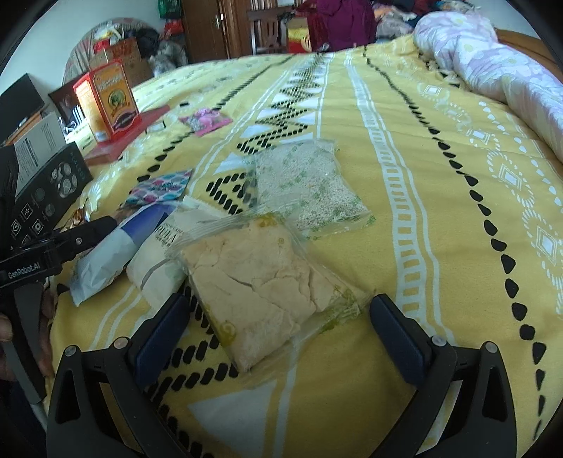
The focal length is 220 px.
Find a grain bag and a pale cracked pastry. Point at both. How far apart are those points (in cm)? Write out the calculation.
Grain bag: pixel (309, 183), depth ≈ 14.0 cm
Pale cracked pastry: pixel (260, 278), depth ≈ 9.8 cm
Offset in the image plane ≈ 6.1 cm
Depth offset = 14.0 − 9.8 = 4.2 cm
Total distance = √(offset in the image plane² + depth offset²) = √(6.1² + 4.2²) = 7.4 cm
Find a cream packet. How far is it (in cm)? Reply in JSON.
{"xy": [158, 260], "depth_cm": 11.1}
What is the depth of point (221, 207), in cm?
15.1
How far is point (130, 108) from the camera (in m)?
0.267
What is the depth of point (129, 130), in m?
0.280
